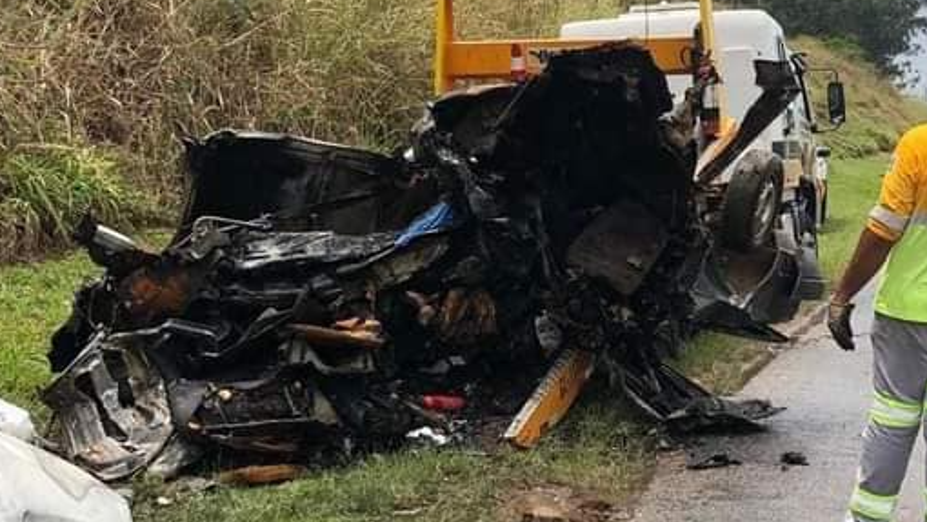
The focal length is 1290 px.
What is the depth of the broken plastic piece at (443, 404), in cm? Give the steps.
Edge pixels: (421, 403), (465, 403)
Actual span ≈ 23.1 cm
Span in pixels = 465 − 421 = 44 px
Distance = focal length × actual span ÷ span in pixels = 1290 × 23.1 ÷ 44 = 677.3 cm
